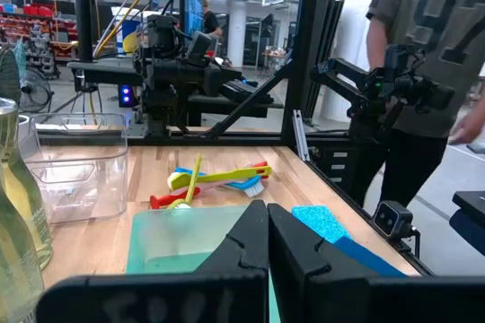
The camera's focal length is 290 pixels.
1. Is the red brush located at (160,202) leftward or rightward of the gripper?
left
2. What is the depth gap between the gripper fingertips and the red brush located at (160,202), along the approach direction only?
roughly 34.7 cm
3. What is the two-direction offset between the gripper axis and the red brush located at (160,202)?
15.3 cm to the left, 17.5 cm down
